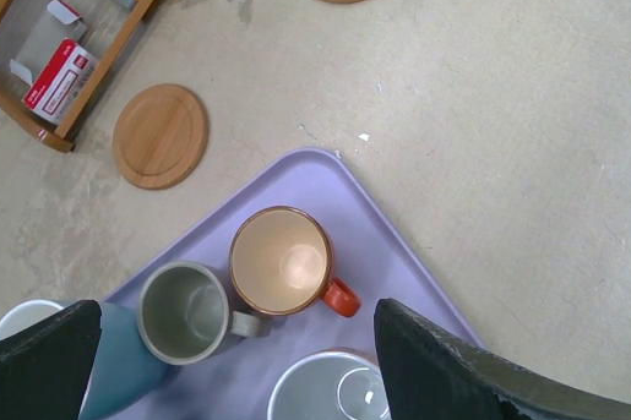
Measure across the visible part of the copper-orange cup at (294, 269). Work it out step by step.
True span: about 6.1 cm
Edges: (242, 296), (332, 251)
Apparent span = sqrt((332 - 242)^2 + (296 - 251)^2) = 101 px
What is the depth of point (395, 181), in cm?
32.2
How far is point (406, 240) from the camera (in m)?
0.31
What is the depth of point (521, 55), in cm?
30.4
